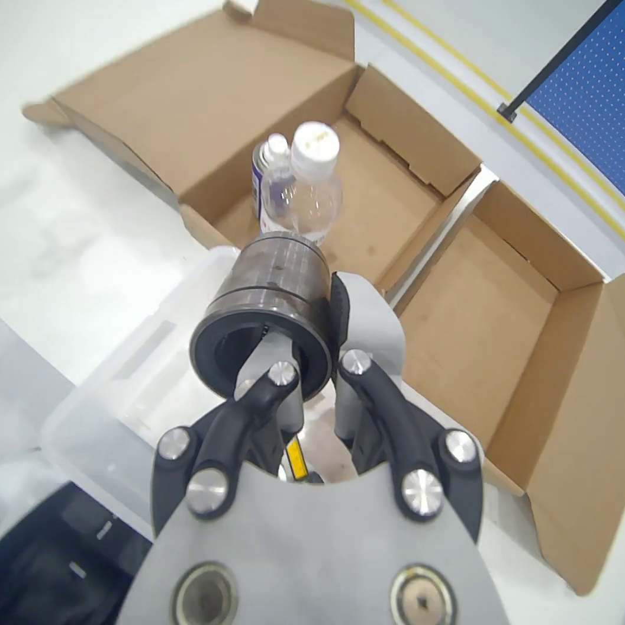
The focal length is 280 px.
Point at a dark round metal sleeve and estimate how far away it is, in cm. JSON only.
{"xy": [265, 313], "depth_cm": 10.2}
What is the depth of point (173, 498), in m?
0.061
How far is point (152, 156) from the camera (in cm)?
28.8
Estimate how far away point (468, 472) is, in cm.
6.4
